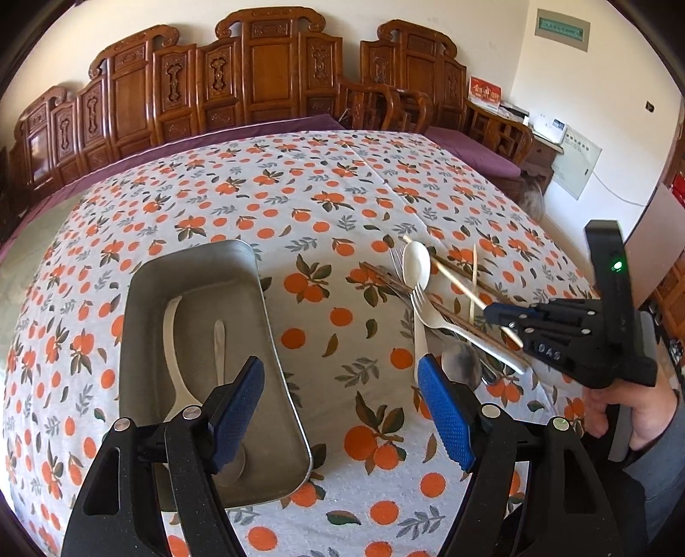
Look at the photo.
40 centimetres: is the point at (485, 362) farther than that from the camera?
no

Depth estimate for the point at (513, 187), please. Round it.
102 centimetres

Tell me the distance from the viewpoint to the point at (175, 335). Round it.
21 centimetres

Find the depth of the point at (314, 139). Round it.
56 centimetres

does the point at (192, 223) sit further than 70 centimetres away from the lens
no

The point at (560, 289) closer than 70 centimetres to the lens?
yes

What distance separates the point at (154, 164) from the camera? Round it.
46 centimetres

